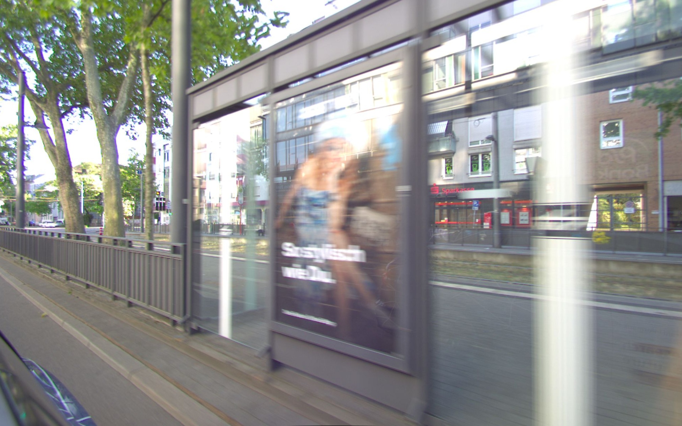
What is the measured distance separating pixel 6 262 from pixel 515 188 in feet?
51.0

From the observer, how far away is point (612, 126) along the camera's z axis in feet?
4.88

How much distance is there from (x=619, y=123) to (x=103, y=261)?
21.6ft

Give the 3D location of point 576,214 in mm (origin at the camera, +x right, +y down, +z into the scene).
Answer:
(1059, 10, 1561)

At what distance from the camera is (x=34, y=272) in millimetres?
8656

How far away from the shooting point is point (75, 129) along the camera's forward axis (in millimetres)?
22897

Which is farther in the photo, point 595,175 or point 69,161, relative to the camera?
point 69,161

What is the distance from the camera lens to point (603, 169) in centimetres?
149

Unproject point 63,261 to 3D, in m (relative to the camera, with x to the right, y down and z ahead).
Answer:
(-5.70, 1.00, 7.41)

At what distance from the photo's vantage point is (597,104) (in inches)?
58.5

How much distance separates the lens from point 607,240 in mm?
1473

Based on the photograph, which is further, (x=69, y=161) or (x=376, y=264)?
(x=69, y=161)

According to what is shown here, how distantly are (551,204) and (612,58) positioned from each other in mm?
644

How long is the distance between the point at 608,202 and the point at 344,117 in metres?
1.48

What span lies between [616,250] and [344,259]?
12.3 metres

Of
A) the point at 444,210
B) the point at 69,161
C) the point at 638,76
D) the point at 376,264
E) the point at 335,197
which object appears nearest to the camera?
the point at 444,210

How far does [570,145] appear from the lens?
1576 mm

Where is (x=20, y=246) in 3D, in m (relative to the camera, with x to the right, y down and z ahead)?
(-9.73, 1.04, 10.94)

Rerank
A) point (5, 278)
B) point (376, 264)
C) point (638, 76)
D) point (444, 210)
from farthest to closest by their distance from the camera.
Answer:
point (376, 264)
point (5, 278)
point (638, 76)
point (444, 210)

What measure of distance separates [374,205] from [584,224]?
3.39 ft

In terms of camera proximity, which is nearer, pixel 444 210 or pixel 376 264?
pixel 444 210

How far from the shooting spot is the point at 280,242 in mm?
20239

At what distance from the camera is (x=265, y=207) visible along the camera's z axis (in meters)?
2.82
